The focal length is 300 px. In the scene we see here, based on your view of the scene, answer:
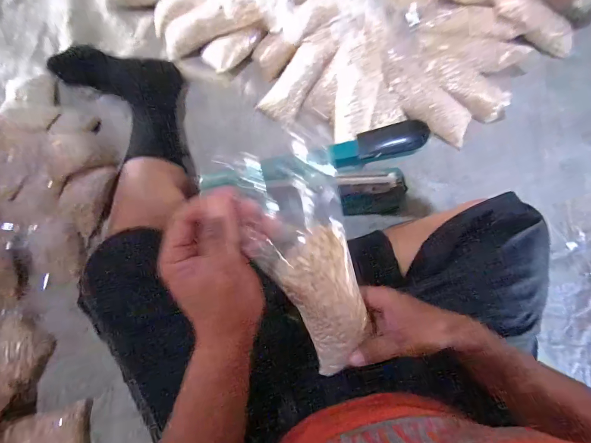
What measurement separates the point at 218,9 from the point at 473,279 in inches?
27.71

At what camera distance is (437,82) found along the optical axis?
662 millimetres

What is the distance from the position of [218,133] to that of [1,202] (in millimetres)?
402

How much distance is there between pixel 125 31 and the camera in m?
0.710

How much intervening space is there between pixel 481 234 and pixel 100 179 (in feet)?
2.280

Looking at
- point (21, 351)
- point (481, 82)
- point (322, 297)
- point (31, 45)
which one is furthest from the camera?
point (31, 45)

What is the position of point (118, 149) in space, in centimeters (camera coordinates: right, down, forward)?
(-36.2, -14.8, 62.2)

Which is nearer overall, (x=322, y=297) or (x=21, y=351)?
(x=322, y=297)

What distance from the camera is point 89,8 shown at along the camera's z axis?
29.02 inches

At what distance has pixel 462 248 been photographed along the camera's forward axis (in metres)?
0.491

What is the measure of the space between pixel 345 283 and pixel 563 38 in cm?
86.5

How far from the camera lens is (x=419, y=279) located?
498 mm

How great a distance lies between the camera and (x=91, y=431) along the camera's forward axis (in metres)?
0.508

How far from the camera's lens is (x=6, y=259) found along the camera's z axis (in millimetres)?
529

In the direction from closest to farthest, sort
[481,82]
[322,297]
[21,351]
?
[322,297]
[21,351]
[481,82]

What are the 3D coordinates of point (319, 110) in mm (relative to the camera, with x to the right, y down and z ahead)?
(50, -237, 651)

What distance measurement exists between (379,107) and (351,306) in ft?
1.539

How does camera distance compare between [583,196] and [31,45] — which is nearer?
[583,196]

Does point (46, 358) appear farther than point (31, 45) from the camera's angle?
No

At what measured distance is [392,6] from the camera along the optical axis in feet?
2.187

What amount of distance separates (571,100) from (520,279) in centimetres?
54.6

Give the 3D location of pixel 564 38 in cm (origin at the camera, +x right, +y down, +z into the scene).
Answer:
(63.3, -43.0, 71.4)

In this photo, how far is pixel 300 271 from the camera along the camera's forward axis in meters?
0.298
